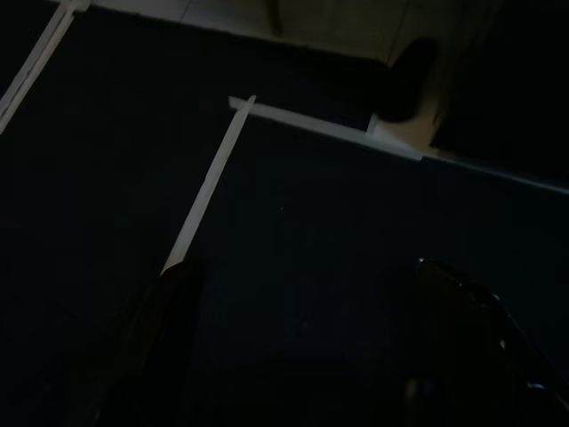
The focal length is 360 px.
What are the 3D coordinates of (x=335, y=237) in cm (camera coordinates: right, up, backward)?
(8.6, -4.5, -65.6)

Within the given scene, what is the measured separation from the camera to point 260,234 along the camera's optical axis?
66.7cm

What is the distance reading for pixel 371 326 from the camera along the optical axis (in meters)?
0.61

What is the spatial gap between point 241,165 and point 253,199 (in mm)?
74

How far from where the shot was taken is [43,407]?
0.62m

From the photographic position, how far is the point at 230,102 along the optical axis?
0.74 meters

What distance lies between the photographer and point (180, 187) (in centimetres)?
70.3

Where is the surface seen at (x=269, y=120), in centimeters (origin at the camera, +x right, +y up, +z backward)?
(-3.7, 18.5, -72.6)

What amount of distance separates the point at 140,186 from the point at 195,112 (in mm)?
187

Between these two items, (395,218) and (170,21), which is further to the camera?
(170,21)

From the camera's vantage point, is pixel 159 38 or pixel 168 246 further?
pixel 159 38

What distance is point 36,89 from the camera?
2.639ft

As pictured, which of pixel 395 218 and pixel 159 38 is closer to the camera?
pixel 395 218

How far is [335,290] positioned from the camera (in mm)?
632

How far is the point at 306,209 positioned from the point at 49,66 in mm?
679

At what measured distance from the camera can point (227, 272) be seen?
0.65 meters

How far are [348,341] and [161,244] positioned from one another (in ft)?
1.24

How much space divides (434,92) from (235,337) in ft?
1.96

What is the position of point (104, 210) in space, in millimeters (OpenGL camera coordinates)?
(-358, 5, -704)

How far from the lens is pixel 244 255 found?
2.159 ft

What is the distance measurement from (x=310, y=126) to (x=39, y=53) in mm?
660
